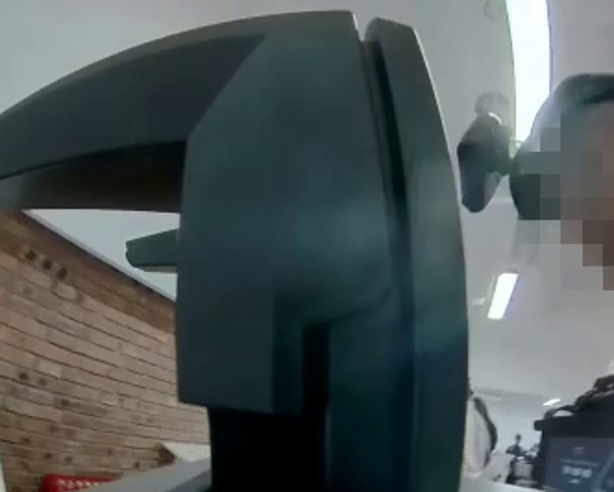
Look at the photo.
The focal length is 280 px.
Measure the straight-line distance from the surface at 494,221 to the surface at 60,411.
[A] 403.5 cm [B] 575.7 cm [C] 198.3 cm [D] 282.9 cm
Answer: [D] 282.9 cm
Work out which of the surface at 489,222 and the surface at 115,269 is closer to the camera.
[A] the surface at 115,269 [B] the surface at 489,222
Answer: [A] the surface at 115,269
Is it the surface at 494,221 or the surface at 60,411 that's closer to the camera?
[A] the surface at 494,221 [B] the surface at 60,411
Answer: [B] the surface at 60,411
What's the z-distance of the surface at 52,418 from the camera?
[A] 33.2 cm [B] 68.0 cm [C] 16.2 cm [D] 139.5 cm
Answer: [B] 68.0 cm
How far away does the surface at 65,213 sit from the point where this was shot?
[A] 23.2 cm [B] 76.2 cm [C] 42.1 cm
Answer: [B] 76.2 cm
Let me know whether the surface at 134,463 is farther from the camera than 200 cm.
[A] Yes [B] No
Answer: [B] No
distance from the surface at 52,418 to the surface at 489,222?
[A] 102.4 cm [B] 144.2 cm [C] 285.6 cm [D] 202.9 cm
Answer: [C] 285.6 cm
